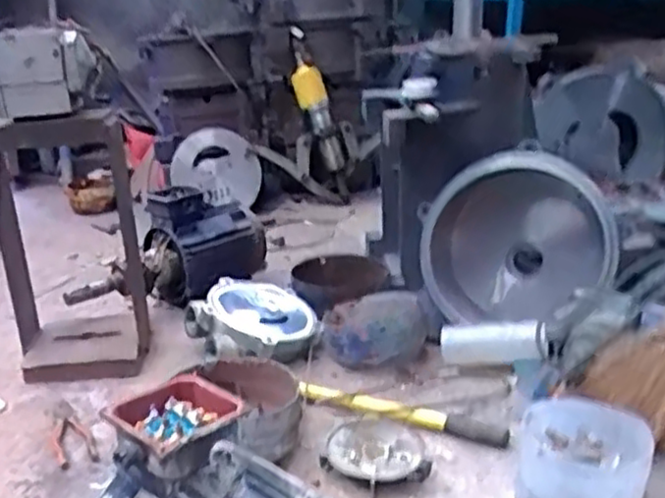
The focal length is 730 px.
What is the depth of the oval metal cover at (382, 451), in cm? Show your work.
Endpoints: (321, 453), (430, 461)
True size ≈ 15.0 cm
Size in pixels = sqrt((430 - 321)^2 + (461 - 453)^2) = 109 px
Distance = focal length * true size / size in pixels = 730 * 15.0 / 109 = 100.5 cm
